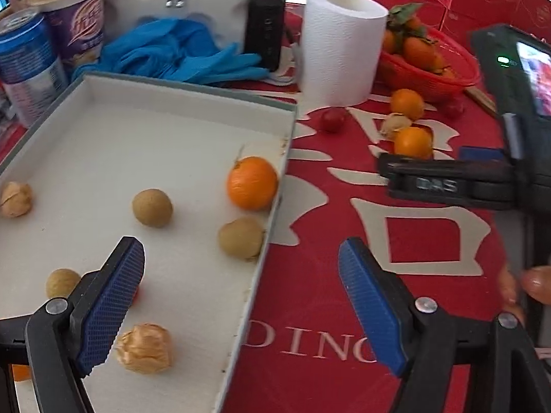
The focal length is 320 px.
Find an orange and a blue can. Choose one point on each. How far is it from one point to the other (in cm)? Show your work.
Orange: pixel (252, 178), depth: about 19.9 cm
Blue can: pixel (30, 67), depth: about 22.5 cm
Gap in the image plane: about 21.4 cm
Depth gap = 22.5 - 19.9 = 2.6 cm
Straight-line distance = sqrt(gap in the image plane^2 + depth gap^2) = sqrt(21.4^2 + 2.6^2) = 21.6 cm
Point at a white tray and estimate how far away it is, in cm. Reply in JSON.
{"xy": [115, 136], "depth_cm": 26.5}
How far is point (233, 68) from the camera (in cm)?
30.2
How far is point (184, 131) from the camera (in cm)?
27.1
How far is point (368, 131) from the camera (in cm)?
28.2
